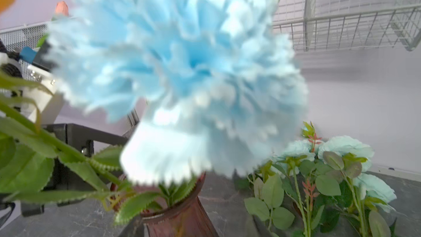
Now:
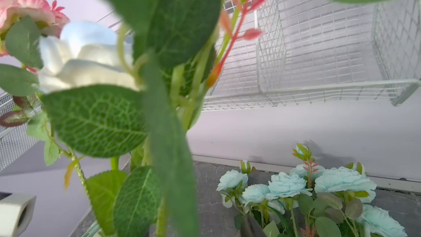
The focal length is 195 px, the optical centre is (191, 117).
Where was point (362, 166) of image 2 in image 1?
hidden
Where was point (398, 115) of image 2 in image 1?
[399, 97]
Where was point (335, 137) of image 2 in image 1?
[340, 117]
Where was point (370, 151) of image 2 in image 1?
[369, 133]
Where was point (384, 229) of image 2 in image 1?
[378, 189]
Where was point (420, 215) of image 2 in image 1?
[406, 192]
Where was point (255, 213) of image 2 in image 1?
[256, 176]
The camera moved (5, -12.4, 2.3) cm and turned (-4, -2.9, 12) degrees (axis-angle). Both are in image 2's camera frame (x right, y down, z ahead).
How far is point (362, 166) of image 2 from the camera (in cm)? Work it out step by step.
In image 1: hidden, so can't triangulate
Estimated depth ≈ 34.6 cm
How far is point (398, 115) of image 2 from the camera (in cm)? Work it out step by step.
In image 1: (399, 97)
Lens distortion: small
Without the rotation = (399, 97) rotated by (4, 2.9, -12) degrees = (414, 34)
Shift in y = 34 - 115 = -81 px
Pixels from centre = 34 - 117 = -83 px
Depth = (focal length * move down - pixels from centre * move ahead) / shift = (195 * (-12.4) - (-83) * 2.3) / (-81) = (-2418 - (-190.9)) / (-81) = -2227.1 / (-81) = 27.5 cm
